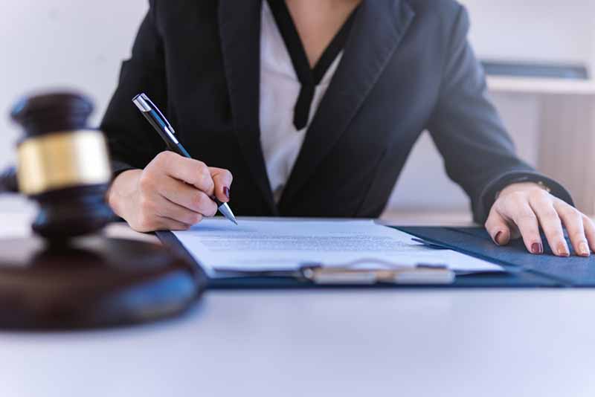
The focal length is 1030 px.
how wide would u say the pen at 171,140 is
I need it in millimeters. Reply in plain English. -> To grasp the pen at 171,140, the gripper must open about 11 mm.
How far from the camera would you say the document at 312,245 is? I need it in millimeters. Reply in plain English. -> Seen from the camera, the document at 312,245 lies at a depth of 786 mm.
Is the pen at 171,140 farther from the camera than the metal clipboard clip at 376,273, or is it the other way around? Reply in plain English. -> Out of the pen at 171,140 and the metal clipboard clip at 376,273, the one further from the camera is the pen.
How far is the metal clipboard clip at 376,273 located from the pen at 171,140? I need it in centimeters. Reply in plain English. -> Measured in 3D, the distance from the metal clipboard clip at 376,273 to the pen at 171,140 is 30.9 cm.
